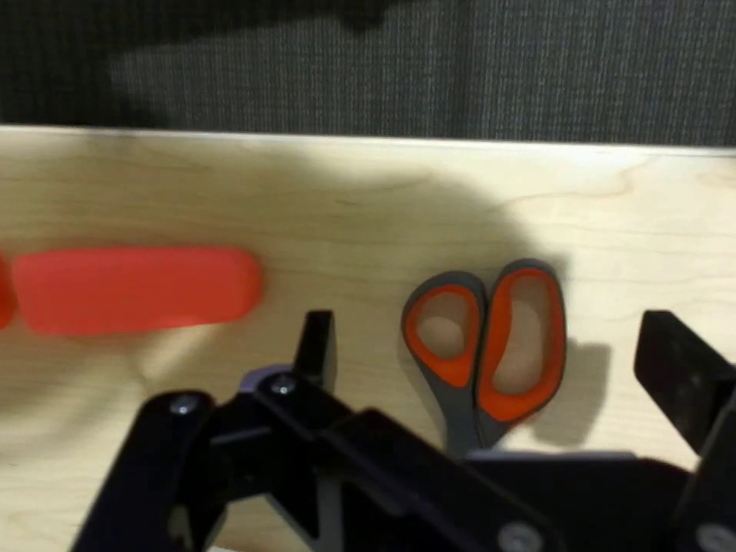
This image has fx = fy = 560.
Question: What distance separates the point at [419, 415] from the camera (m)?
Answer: About 0.278 m

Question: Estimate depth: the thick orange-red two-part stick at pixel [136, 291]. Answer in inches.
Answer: About 10.3 in

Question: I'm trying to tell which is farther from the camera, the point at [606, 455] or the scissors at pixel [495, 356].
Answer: The scissors at pixel [495, 356]

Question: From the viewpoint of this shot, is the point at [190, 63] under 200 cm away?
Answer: Yes

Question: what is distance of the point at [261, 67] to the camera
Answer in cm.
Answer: About 104.1 cm

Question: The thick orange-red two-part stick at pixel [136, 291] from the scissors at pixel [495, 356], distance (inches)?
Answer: About 6.6 in

